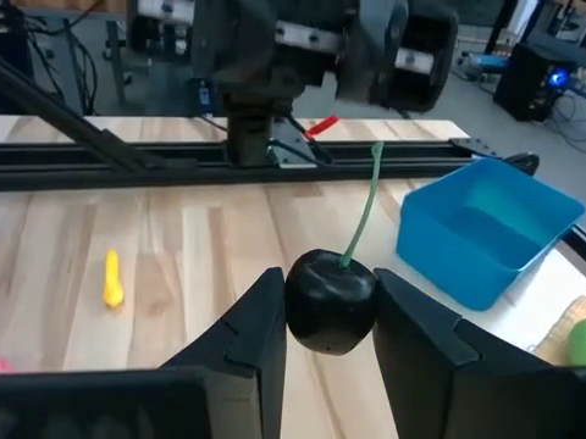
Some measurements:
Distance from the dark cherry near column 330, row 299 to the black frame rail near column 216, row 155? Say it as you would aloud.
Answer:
four hundred forty-three millimetres
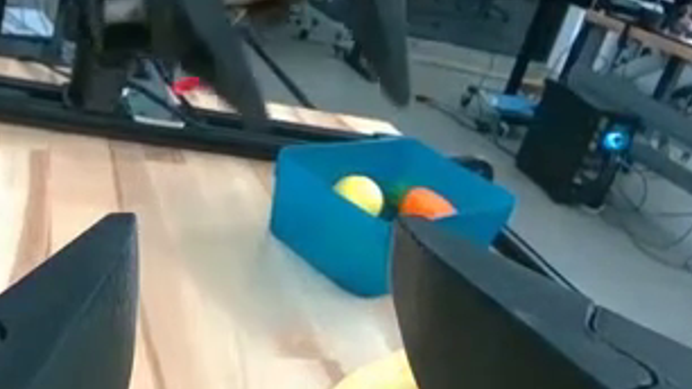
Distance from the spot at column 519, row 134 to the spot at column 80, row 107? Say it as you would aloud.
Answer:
three thousand eight hundred ninety-five millimetres
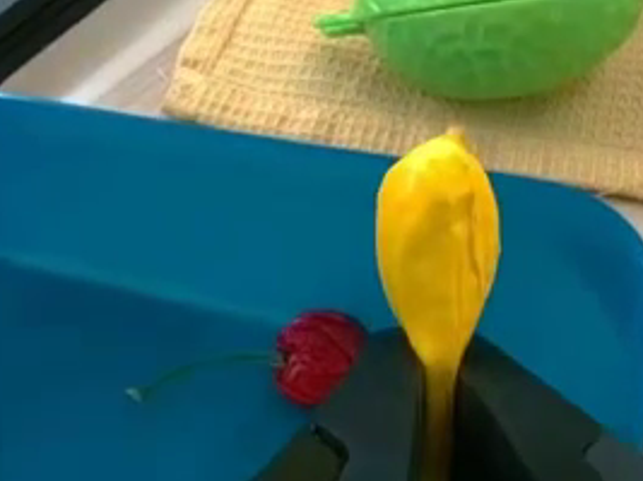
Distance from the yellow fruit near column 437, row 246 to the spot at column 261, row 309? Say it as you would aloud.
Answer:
one hundred eight millimetres
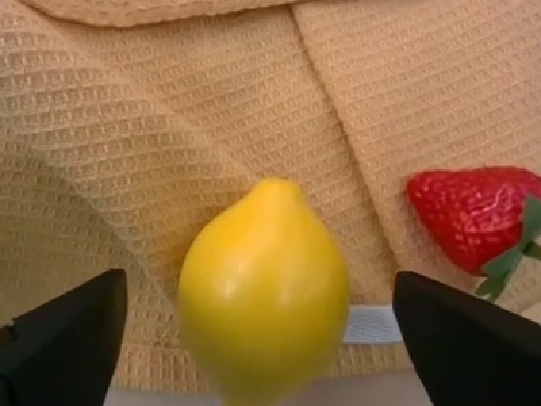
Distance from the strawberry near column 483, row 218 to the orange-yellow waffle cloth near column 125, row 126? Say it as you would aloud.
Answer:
ninety-seven millimetres
